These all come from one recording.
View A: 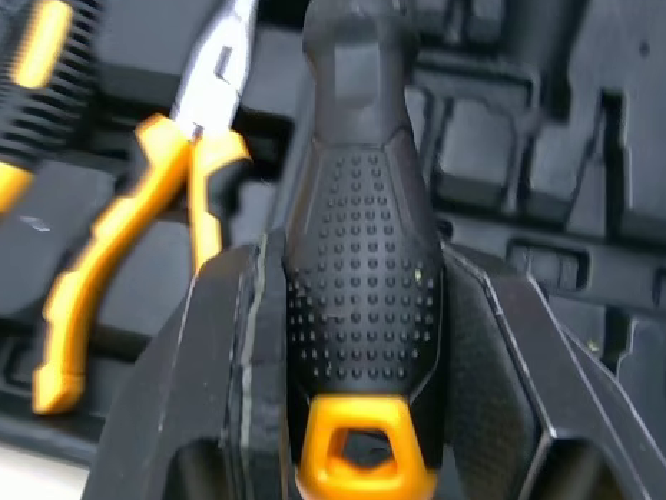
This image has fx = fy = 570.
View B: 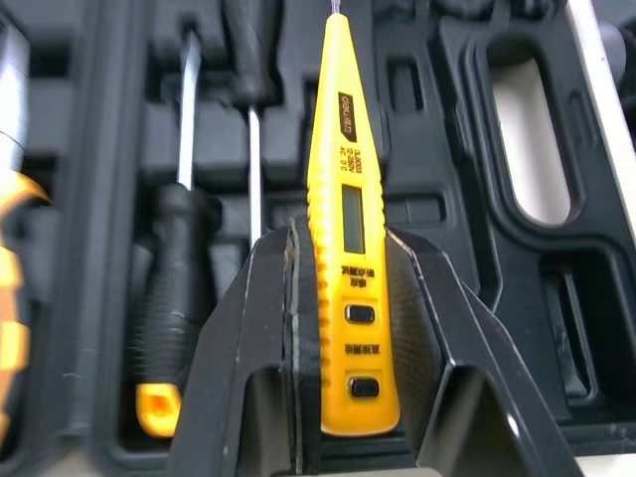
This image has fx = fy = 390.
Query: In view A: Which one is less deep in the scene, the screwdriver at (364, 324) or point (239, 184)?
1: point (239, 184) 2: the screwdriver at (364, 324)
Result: 2
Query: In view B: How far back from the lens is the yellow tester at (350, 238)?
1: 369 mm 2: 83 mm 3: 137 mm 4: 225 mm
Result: 2
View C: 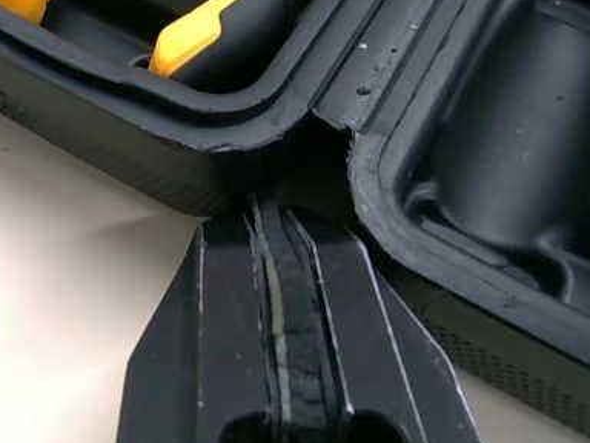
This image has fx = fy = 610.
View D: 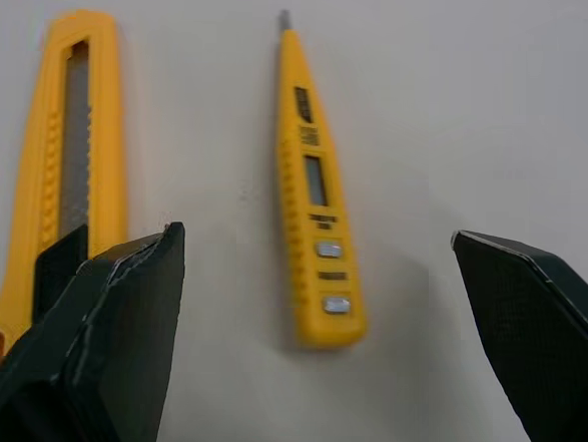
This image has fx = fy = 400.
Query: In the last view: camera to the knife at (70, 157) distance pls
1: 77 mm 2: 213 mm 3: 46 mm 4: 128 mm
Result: 4
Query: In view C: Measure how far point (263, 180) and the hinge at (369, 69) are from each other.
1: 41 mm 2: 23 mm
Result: 2
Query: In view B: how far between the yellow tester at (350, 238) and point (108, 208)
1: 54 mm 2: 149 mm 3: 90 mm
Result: 3
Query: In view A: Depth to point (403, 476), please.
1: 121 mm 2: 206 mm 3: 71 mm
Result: 3
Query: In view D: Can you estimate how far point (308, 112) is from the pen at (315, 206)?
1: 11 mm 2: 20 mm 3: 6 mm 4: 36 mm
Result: 4
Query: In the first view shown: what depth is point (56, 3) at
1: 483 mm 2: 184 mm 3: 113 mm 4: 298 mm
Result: 2
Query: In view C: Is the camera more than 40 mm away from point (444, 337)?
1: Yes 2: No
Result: 1
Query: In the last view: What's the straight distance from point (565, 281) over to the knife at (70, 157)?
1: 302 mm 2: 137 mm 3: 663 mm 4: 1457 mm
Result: 2
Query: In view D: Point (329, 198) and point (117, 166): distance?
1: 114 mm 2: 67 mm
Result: 2
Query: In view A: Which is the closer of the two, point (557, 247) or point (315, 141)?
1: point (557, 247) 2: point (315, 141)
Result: 2
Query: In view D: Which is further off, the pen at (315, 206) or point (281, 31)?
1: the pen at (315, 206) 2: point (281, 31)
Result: 2
